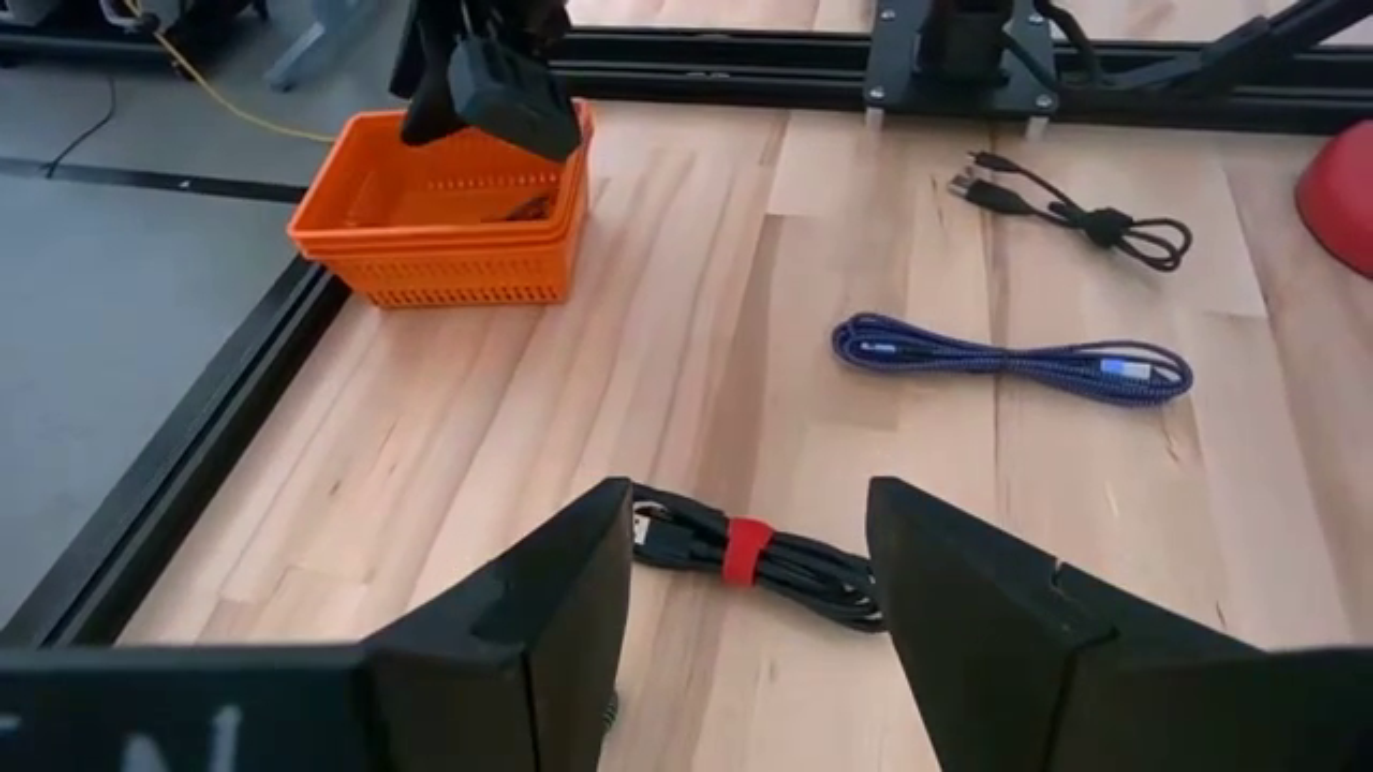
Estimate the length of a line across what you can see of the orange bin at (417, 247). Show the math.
Actual size ≈ 15.9 cm
Edge pixels: (296, 211), (585, 200)
Size in pixels = √((585 − 296)² + (211 − 200)²) = 289 px
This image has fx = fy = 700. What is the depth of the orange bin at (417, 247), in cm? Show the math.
Depth = focal length × actual size / size in pixels = 700 × 15.9 / 289 = 38.5 cm
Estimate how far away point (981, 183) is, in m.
0.439
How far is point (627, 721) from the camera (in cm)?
28.1
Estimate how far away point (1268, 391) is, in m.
0.341
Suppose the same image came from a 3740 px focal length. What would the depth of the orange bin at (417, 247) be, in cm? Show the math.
Depth = focal length × actual size / size in pixels = 3740 × 15.9 / 289 = 205.8 cm
